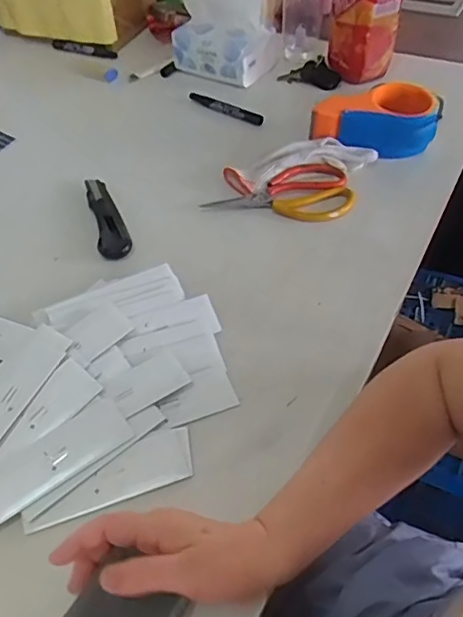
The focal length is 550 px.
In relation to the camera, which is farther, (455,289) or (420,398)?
(455,289)

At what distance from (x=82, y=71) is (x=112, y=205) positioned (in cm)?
35.9

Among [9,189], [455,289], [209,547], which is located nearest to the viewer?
[209,547]

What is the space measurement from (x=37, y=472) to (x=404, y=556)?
1.276 feet

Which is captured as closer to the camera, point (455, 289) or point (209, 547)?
point (209, 547)

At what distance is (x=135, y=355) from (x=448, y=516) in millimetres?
584

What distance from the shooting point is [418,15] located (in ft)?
3.531

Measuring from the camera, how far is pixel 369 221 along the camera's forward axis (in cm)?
66.2

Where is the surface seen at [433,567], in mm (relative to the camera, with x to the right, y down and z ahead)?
(204, 263, 543)

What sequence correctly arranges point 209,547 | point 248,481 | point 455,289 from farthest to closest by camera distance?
1. point 455,289
2. point 248,481
3. point 209,547

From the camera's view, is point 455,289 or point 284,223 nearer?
point 284,223

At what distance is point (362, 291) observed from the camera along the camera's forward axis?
59.6 centimetres

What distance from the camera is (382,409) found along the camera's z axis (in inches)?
16.07

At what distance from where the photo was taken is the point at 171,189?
0.726m

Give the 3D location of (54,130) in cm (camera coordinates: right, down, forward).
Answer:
(-25.4, -25.4, 79.8)

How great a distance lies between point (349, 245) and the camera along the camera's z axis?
0.643 meters

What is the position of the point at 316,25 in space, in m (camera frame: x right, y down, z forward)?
(0.137, -0.454, 0.918)

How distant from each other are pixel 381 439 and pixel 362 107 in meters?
0.475

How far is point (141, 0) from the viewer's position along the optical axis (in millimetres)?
973

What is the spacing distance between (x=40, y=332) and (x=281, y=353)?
0.233 metres

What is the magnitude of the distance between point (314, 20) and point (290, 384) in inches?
27.23

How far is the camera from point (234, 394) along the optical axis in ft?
1.644

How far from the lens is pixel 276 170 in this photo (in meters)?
0.702
